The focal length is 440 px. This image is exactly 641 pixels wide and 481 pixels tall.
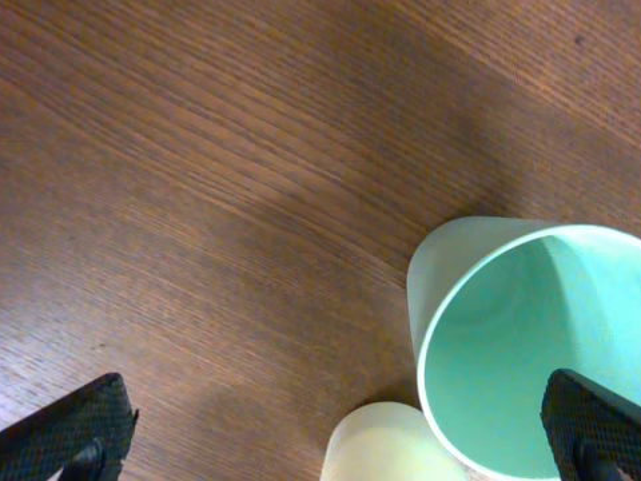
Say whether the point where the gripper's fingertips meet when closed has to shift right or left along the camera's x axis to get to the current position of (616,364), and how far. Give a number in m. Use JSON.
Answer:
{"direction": "right", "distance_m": 0.095}

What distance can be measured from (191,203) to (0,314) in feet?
0.353

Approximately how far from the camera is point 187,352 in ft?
0.695

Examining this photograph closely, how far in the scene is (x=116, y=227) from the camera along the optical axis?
0.200 m

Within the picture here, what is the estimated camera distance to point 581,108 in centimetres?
18.2

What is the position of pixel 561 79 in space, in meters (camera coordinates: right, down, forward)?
(0.104, -0.069, 0.180)

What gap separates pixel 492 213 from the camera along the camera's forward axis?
0.633 ft

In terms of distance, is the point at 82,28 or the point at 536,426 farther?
the point at 82,28

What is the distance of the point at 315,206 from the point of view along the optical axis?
7.71 inches

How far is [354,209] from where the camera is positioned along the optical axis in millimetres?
195

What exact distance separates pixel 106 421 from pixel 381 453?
122 millimetres

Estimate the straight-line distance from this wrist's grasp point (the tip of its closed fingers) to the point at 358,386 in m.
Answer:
0.125

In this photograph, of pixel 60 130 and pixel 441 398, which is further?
pixel 60 130

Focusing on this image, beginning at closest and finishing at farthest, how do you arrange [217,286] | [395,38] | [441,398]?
[441,398]
[395,38]
[217,286]

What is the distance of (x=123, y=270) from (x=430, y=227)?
0.142 meters

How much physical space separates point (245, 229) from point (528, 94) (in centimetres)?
13.8

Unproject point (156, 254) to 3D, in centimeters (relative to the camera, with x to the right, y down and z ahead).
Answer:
(-7.4, 0.6, 20.2)

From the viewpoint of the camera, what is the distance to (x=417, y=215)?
19.4 centimetres

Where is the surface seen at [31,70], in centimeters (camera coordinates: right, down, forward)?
(-12.2, -7.2, 18.8)

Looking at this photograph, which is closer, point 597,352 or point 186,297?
point 597,352

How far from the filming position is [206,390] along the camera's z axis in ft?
0.708

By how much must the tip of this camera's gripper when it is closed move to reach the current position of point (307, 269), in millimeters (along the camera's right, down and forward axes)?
(-10, -21, 107)

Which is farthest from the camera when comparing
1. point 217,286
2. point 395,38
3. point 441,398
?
point 217,286

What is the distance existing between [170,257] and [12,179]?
0.076 metres

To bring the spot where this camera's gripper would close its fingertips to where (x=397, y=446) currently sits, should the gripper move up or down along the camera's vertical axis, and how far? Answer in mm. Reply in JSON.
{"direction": "down", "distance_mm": 52}

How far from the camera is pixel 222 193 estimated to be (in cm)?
19.6
